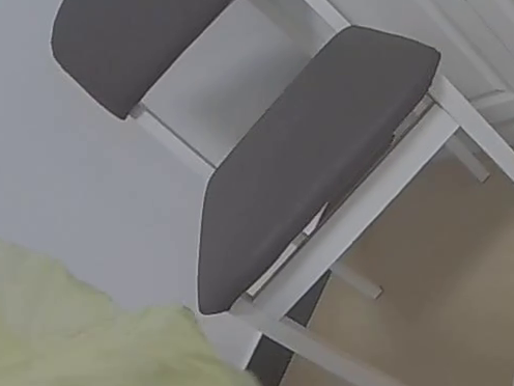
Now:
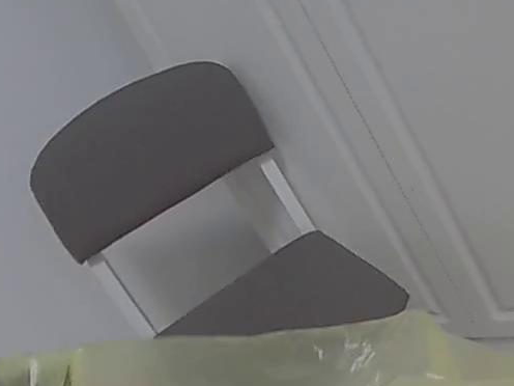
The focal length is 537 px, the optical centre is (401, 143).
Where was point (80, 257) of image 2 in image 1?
[121, 114]
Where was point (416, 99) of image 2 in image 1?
out of view
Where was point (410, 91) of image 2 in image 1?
out of view
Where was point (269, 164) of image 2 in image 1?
out of view
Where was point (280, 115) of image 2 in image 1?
out of view
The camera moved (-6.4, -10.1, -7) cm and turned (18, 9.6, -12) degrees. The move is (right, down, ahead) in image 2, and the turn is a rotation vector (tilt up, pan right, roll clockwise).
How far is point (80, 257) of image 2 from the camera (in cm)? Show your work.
Match in image 1: (121, 114)
Lens distortion: too large to triangulate
Depth ≈ 77.4 cm
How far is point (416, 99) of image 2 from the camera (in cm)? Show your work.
Match in image 1: out of view, so can't triangulate
Depth ≈ 78.3 cm
